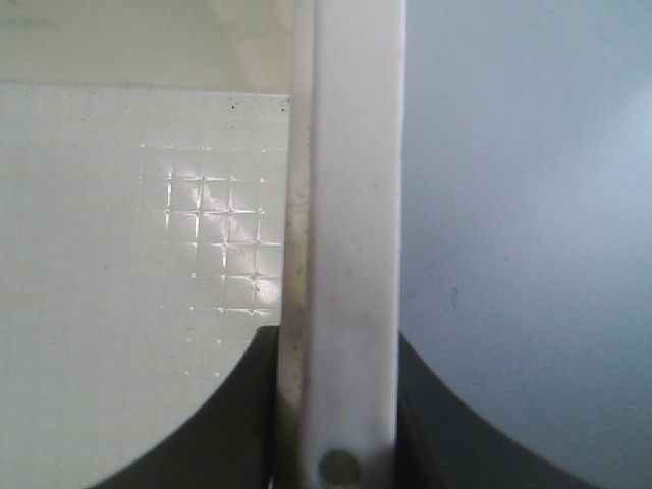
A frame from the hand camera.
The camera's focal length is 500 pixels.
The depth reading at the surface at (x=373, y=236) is 8.1cm.
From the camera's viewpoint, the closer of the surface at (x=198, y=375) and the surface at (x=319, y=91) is the surface at (x=319, y=91).
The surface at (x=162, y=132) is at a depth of 37.6cm.
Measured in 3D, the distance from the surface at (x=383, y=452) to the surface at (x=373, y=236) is 3.4cm.
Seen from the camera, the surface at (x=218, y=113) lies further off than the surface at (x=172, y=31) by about 13.2cm.
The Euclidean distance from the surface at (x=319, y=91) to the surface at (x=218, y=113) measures 30.9cm.
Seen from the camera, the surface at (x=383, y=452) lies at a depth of 8.0cm.
